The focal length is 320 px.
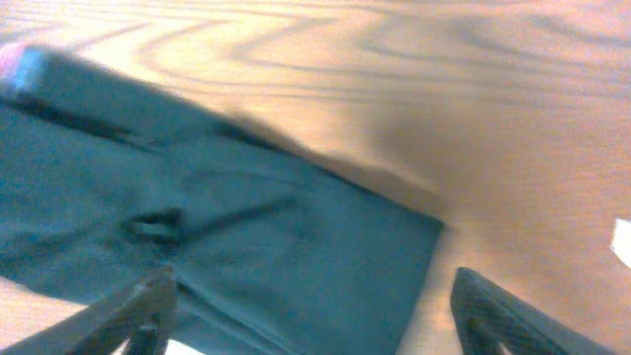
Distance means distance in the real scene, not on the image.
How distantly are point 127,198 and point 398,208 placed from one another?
0.242m

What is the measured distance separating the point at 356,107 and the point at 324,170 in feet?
0.227

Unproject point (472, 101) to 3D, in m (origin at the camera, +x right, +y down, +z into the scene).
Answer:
(0.146, -0.069, 0.290)

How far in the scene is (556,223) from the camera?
0.847ft

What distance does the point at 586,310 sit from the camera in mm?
242

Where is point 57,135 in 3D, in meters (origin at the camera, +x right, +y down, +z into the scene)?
(-0.254, -0.040, 0.316)

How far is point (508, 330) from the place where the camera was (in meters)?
0.069

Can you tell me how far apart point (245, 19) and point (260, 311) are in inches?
11.38

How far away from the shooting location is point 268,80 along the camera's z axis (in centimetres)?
31.9

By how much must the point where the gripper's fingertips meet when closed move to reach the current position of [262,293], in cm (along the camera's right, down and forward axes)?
(-3.8, 5.6, 15.3)

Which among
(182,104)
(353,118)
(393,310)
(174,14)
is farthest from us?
(174,14)

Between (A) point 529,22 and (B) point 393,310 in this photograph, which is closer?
(B) point 393,310

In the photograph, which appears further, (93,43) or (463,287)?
(93,43)

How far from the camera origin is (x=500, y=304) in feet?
0.237

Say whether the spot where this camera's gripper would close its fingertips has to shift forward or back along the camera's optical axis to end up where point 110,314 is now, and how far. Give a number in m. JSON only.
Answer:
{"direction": "back", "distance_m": 0.029}

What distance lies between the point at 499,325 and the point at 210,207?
239 mm

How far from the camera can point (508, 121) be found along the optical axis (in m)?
0.282

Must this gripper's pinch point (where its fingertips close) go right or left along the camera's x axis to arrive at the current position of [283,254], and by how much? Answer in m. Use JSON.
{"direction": "left", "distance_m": 0.023}

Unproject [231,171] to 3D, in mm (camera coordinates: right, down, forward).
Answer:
(-70, -4, 277)

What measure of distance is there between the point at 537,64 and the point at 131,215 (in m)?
0.393

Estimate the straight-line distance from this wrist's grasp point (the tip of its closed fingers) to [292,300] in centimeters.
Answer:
16.6

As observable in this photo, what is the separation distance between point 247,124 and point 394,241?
0.567ft

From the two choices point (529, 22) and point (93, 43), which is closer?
point (529, 22)

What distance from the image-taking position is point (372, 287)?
0.835ft

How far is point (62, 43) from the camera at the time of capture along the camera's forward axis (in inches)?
14.21

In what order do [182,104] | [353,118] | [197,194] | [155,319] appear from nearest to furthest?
[155,319]
[197,194]
[353,118]
[182,104]

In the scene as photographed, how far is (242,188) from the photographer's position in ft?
0.900
